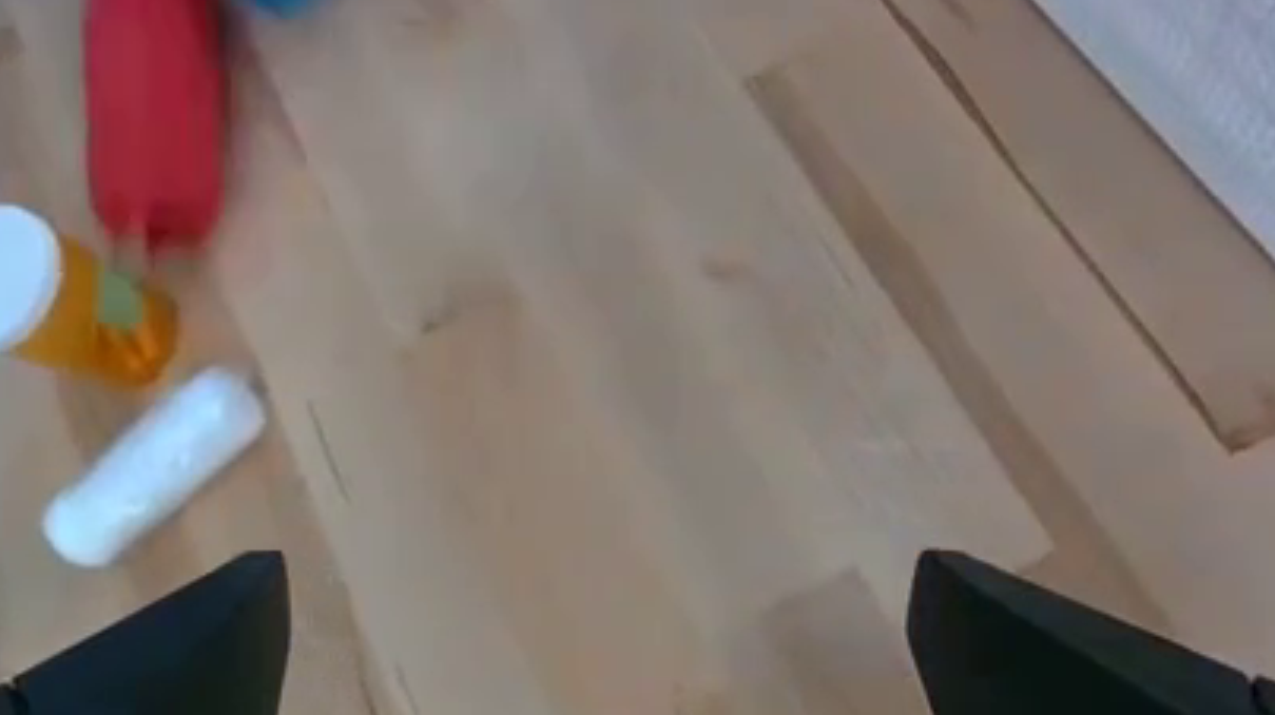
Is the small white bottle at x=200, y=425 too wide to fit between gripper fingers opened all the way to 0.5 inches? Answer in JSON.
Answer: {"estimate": true}
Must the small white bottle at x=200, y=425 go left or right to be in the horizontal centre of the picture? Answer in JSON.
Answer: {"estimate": "right"}
